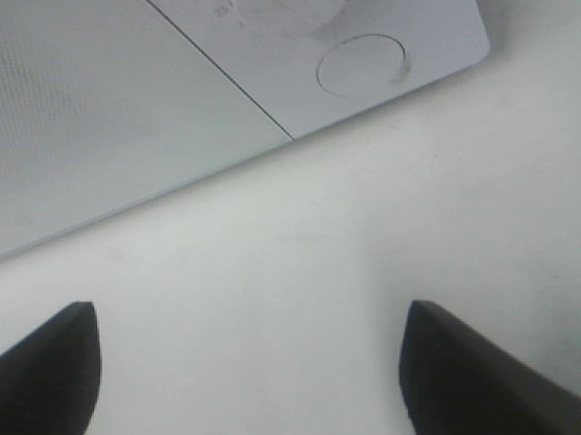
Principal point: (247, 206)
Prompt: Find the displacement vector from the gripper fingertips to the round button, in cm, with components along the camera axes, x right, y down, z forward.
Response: (4.5, -8.7, 8.9)

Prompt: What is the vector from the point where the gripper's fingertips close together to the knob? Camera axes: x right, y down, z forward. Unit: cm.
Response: (1.3, -9.3, 3.9)

